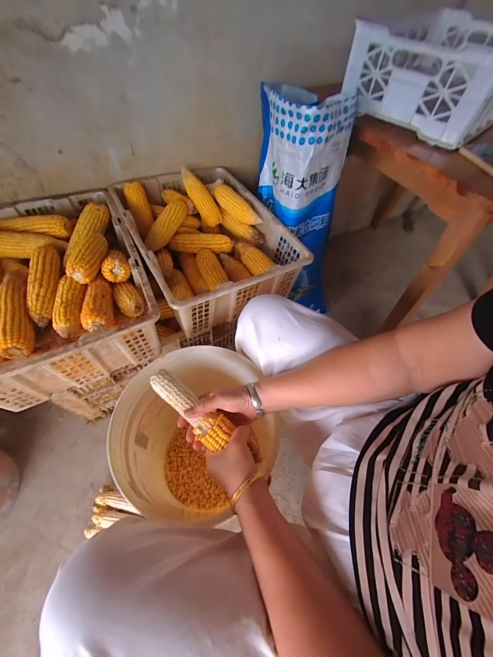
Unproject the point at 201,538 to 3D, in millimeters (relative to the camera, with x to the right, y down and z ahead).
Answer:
(-55, 258, 317)

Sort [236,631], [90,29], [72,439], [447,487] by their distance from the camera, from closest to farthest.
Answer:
[447,487]
[236,631]
[90,29]
[72,439]

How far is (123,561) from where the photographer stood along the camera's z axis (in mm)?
259

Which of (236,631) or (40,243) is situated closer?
(236,631)

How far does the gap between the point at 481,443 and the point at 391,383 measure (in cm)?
15.1

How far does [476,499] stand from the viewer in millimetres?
168

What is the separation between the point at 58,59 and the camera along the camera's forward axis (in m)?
0.501

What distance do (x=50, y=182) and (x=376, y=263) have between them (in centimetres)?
138.2

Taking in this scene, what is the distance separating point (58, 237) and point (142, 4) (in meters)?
0.499

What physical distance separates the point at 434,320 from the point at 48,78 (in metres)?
0.813

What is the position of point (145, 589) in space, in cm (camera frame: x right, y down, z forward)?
(-9.5, 24.6, 24.3)

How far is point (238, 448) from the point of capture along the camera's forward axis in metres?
0.356

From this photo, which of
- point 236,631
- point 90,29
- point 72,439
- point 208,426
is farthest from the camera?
point 72,439

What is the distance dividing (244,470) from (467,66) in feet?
2.552

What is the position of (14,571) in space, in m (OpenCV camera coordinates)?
(-0.518, 0.541, 0.576)

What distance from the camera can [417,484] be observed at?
9.07 inches

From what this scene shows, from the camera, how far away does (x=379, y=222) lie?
1.427m

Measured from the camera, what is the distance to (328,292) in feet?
3.951

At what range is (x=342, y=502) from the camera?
29.3 cm

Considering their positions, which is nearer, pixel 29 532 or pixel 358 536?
pixel 358 536

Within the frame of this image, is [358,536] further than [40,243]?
No

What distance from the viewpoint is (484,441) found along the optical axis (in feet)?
0.585

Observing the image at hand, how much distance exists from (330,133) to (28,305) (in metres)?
0.683
